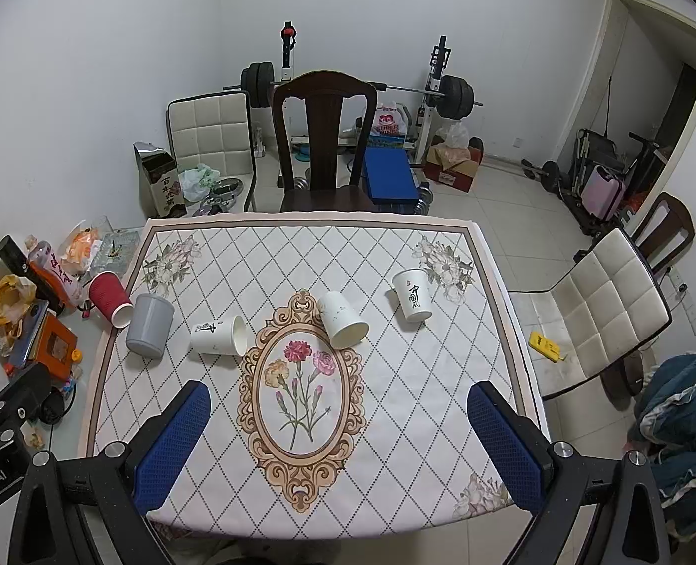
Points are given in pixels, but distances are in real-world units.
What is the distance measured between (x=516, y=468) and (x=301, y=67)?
7.664 ft

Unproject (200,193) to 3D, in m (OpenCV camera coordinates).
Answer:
(-0.635, -0.390, 1.183)

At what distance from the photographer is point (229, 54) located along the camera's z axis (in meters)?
1.58

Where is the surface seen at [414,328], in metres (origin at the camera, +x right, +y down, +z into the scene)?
(0.128, 0.088, 0.581)

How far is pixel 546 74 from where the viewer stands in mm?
1699

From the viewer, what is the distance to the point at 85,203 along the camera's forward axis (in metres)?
0.66

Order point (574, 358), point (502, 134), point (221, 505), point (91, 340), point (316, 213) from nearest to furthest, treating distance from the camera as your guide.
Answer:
point (221, 505), point (91, 340), point (316, 213), point (574, 358), point (502, 134)

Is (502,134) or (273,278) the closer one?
(273,278)

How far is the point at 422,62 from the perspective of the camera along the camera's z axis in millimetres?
1768

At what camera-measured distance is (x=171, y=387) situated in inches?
18.24

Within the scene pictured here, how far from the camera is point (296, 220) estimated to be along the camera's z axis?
734 millimetres

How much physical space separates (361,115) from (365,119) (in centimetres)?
106.1

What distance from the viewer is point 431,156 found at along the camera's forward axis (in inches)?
80.21

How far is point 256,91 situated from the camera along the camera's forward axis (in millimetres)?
1547

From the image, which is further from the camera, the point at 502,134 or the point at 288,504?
the point at 502,134

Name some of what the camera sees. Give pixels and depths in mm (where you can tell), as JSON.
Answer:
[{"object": "plain white cup", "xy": [343, 318], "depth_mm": 505}, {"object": "flowered cloth", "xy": [391, 405], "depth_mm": 486}, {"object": "grey cup", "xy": [150, 326], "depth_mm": 461}, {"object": "white printed cup", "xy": [217, 337], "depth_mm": 471}, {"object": "red ribbed cup", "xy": [110, 298], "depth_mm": 485}, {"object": "white padded chair", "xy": [606, 306]}]

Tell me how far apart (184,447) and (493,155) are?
9.918 feet

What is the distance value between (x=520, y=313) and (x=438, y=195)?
50.51 inches
